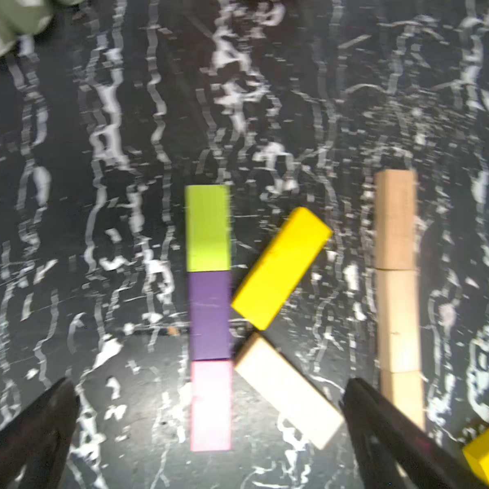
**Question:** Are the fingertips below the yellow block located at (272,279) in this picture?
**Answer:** Yes.

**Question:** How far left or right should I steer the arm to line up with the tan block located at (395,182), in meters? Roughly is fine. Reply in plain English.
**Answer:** 0.15 m to the right to line up with the tan block located at (395,182).

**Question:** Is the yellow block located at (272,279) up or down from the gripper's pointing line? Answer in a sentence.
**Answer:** In the end effector's frame, the vertical direction toward the yellow block located at (272,279) is down.

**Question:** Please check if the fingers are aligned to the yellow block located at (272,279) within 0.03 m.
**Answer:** no

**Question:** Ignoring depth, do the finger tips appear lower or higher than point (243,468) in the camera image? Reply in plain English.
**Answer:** The finger tips are higher in the camera image.

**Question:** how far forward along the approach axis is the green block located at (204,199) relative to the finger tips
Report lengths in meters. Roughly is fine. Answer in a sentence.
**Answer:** The green block located at (204,199) is 0.13 m ahead.

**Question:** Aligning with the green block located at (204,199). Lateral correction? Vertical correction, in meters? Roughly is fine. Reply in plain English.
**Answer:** 0.01 m to the left and 0.02 m up, then it's aligned.

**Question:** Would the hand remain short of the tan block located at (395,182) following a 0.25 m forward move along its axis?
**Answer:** no

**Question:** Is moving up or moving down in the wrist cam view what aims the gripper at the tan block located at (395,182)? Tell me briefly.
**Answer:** Should be up.

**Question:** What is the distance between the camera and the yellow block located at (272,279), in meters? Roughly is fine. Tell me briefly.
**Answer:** Estimated at 0.21 m.

